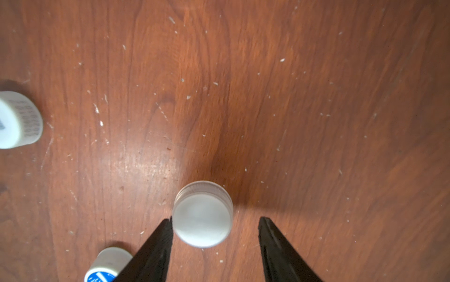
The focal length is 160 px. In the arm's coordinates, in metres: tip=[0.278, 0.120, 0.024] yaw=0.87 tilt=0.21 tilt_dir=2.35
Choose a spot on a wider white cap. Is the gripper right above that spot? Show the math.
Wider white cap: at (202, 214)
Going straight down, the gripper lands at: (218, 228)
Gap right in the image ≈ -0.009 m
Gap up in the image ≈ 0.011 m
Image right, in the arm's axes = (cos(yaw), sin(yaw)) = (cos(0.87), sin(0.87)) = (0.645, 0.764)
Image up, in the arm's axes = (-sin(yaw), cos(yaw)) = (-0.764, 0.645)
Move = gap right × image right + gap up × image up = -0.009 × (0.645, 0.764) + 0.011 × (-0.764, 0.645) = (-0.014, 0.000) m
New position = tip + move = (0.278, 0.120) + (-0.014, 0.000) = (0.264, 0.120) m
Distance to move = √((-0.014)² + 0.000²) = 0.014 m
Lined up (within 0.02 m)? 0.014 < 0.02, so yes
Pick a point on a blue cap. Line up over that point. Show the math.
Blue cap: at (107, 264)
Going straight down, the gripper lands at: (218, 228)
Gap right in the image ≈ -0.078 m
Gap up in the image ≈ -0.036 m
Image right, in the arm's axes = (cos(yaw), sin(yaw)) = (cos(0.87), sin(0.87)) = (0.645, 0.764)
Image up, in the arm's axes = (-sin(yaw), cos(yaw)) = (-0.764, 0.645)
Move = gap right × image right + gap up × image up = -0.078 × (0.645, 0.764) + (-0.036) × (-0.764, 0.645) = (-0.023, -0.083) m
New position = tip + move = (0.278, 0.120) + (-0.023, -0.083) = (0.255, 0.037) m
Distance to move = √((-0.023)² + (-0.083)²) = 0.086 m
Lined up to begin with (within 0.02 m)? 0.086 ≥ 0.02, so no
